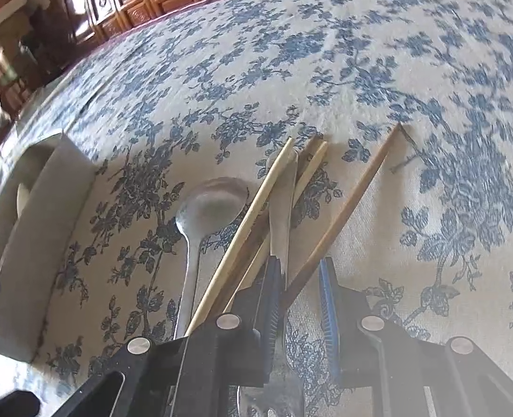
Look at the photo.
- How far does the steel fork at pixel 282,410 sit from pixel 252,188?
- My estimate is 121 mm.
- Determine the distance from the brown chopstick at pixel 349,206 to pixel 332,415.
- About 100 mm apart.
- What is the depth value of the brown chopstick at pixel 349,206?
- 142 mm, roughly.
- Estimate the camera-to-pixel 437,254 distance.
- 113 mm or so.
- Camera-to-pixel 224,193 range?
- That's 176 mm.
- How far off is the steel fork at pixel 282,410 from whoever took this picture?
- Around 102 mm.
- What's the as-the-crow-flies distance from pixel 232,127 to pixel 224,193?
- About 61 mm, straight-line.
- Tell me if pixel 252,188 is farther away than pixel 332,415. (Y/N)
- Y
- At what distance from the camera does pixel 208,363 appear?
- 66 mm or so.
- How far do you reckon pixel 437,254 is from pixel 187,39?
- Looks like 420 mm.
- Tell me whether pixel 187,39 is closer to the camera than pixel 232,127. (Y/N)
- N
